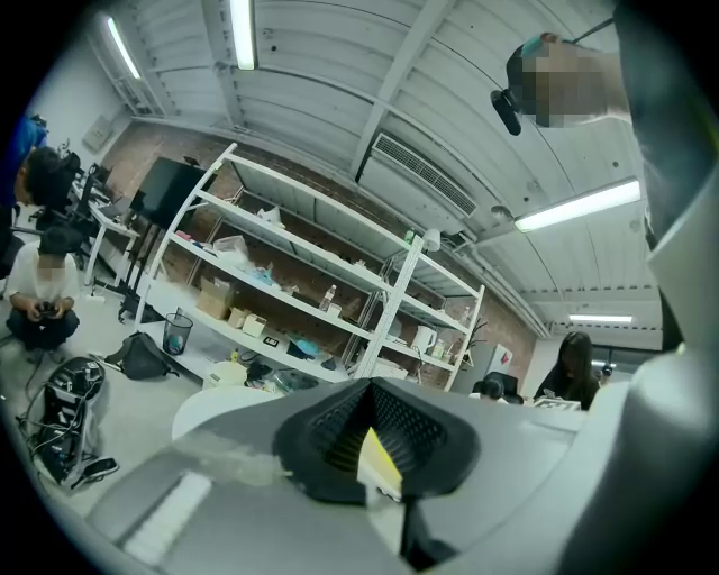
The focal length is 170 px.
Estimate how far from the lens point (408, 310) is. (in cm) Around 196.4 cm.
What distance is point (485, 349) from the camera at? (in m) It's roughly 1.946 m from the lens.
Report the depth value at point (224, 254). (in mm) Depth: 1084 mm.
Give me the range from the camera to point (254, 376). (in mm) Somewhere near 1208 mm.
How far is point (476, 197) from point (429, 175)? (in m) About 0.674 m, straight-line.
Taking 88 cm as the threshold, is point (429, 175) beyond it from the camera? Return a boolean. true
